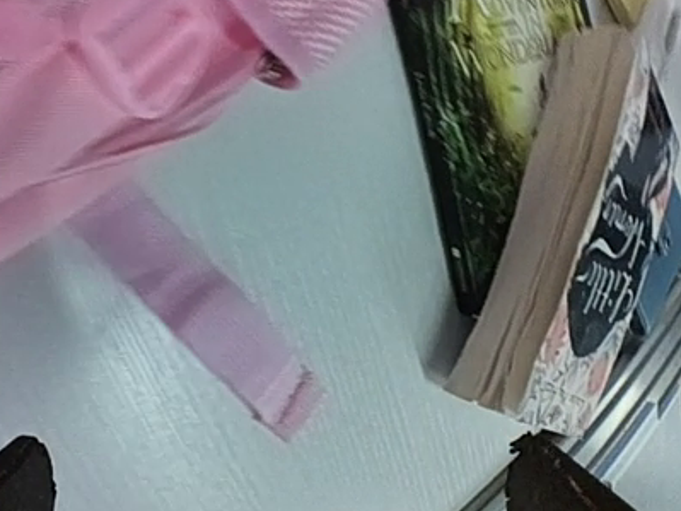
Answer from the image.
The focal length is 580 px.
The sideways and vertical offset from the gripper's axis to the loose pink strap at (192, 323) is 3.3 centimetres to the left and 3.9 centimetres down.
